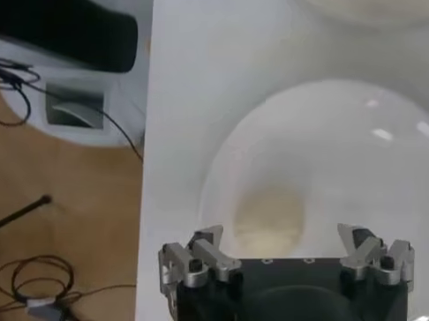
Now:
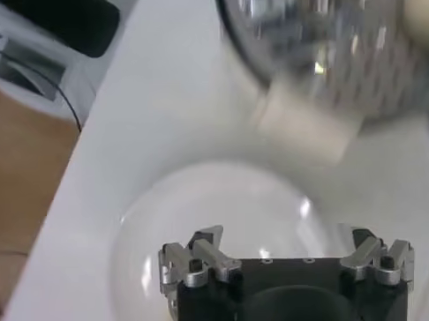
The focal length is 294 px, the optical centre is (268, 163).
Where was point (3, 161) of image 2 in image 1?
[77, 204]
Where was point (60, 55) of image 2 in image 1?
[94, 82]
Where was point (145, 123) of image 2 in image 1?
[211, 90]
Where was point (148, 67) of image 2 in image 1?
[195, 24]
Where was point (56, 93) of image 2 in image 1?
[103, 118]
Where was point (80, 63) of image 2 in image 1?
[116, 82]
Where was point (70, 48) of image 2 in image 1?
[101, 71]
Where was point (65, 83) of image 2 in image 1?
[108, 106]
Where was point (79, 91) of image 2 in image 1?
[123, 111]
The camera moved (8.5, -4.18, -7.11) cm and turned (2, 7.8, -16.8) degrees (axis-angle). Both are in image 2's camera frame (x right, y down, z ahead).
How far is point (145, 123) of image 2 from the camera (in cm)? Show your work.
Same point in image 1: (211, 90)
Lens distortion: small
Corrected for the turn = (211, 90) rotated by (-2, -7.8, 16.8) degrees = (192, 79)
Parallax in x = 192 - 145 = 47 px
Pixels from centre = 192 - 268 = -76 px
Depth = (focal length × move right - pixels from centre × move ahead) / parallax = (294 × 8.5 - (-76) × (-7.11)) / 47 = (2499 - 540.36) / 47 = 1958.64 / 47 = 41.7 cm
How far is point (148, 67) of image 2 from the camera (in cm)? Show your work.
Same point in image 1: (195, 24)
Lens distortion: small
Corrected for the turn = (195, 24) rotated by (-2, -7.8, 16.8) degrees = (197, 11)
Parallax in y = 11 - 67 = -56 px
Pixels from centre = 11 - 163 = -152 px
Depth = (focal length × move down - pixels from centre × move ahead) / parallax = (294 × (-4.18) - (-152) × (-7.11)) / (-56) = (-1228.92 - 1080.72) / (-56) = -2309.64 / (-56) = 41.2 cm
